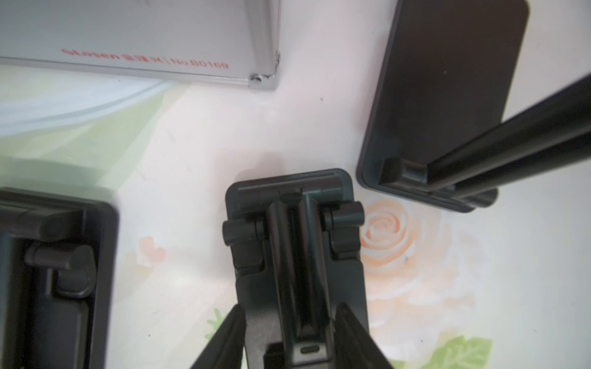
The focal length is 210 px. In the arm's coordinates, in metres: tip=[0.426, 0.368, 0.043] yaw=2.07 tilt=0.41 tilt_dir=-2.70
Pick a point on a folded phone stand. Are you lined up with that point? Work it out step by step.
Folded phone stand: pixel (297, 271)
Spot straight below the gripper: (291, 310)
Gap right in the picture ~ 0.002 m
Gap up in the picture ~ 0.018 m
Picture right, in the arm's axes = (cos(yaw), sin(yaw)) = (cos(2.07), sin(2.07)) = (-0.479, 0.878)
Picture up, in the arm's axes = (-sin(yaw), cos(yaw)) = (-0.878, -0.479)
Move = gap right * picture right + gap up * picture up = 0.002 * (-0.479, 0.878) + 0.018 * (-0.878, -0.479) = (-0.017, -0.007) m
Goal = tip + move = (0.426, 0.368) + (-0.017, -0.007) = (0.409, 0.361) m
Length of the move = sqrt((-0.017)**2 + (-0.007)**2) = 0.018 m
Lined up (within 0.02 m)? 0.018 < 0.02, so yes
